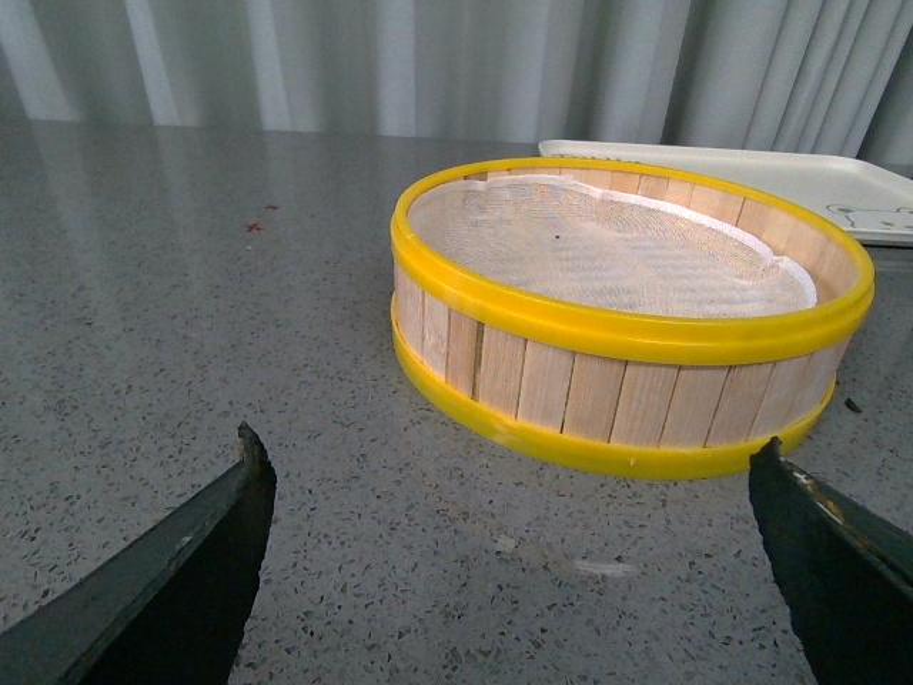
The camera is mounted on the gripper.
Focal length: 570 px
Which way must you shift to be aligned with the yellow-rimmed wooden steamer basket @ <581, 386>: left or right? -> right
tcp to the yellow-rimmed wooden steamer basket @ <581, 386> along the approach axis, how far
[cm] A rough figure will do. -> 9
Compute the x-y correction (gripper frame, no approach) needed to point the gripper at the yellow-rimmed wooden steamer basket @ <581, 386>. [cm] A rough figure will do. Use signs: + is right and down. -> 3, 4
